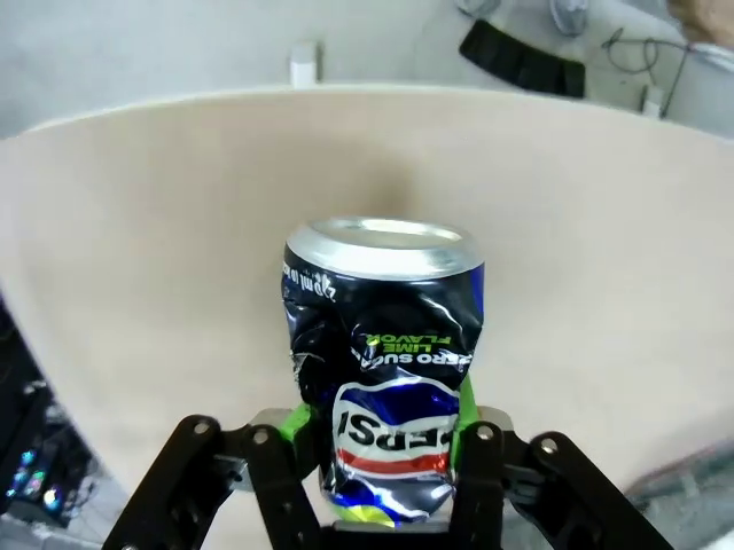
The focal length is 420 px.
Question: how much behind point x=577, y=480 is point x=562, y=277
Answer in cm.
Answer: 8.9

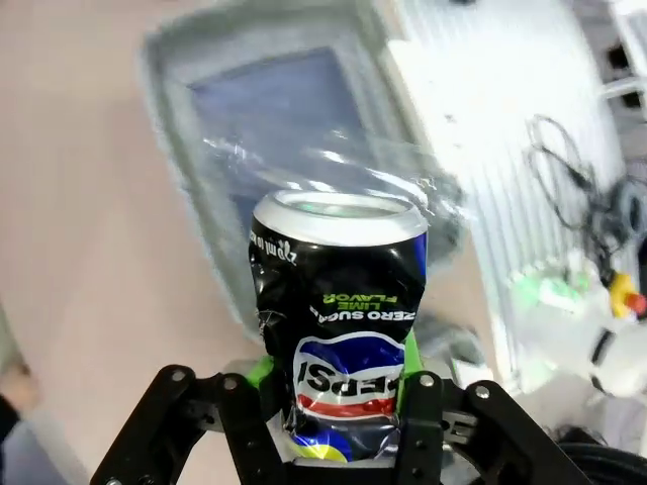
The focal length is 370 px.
Question: how much behind point x=134, y=236 is point x=571, y=269
Answer in cm.
Answer: 20.8

